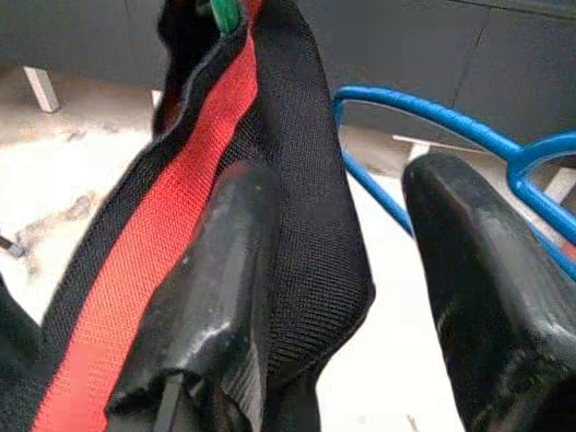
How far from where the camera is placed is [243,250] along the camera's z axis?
66mm

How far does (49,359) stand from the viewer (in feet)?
0.284

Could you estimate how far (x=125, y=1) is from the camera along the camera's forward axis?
2.971 ft

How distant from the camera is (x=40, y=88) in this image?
48.53 inches

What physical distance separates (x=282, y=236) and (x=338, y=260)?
1.5cm

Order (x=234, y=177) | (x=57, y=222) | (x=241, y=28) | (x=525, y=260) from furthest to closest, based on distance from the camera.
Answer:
1. (x=57, y=222)
2. (x=241, y=28)
3. (x=234, y=177)
4. (x=525, y=260)

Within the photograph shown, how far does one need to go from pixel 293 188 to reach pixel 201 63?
0.040 metres

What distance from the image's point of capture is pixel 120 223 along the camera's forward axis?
0.101 meters

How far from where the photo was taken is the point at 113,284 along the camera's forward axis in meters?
0.095

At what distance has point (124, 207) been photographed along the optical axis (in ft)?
0.336

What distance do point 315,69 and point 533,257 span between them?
0.100 metres

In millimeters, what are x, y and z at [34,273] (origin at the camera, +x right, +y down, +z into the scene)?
(-552, 126, 972)

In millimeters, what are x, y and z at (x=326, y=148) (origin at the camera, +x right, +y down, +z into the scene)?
(11, -20, 130)

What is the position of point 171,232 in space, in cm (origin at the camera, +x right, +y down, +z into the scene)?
(-2.7, 0.4, 10.4)

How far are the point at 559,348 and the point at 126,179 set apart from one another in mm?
90

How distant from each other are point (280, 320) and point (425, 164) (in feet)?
0.151

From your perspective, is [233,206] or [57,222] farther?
[57,222]

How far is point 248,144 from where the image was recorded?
4.71 inches

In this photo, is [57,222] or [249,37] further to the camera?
[57,222]

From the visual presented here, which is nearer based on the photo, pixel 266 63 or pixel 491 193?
pixel 491 193

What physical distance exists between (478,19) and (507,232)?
0.897 m

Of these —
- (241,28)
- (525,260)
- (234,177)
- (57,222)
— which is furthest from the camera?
(57,222)

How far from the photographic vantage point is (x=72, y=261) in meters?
0.097
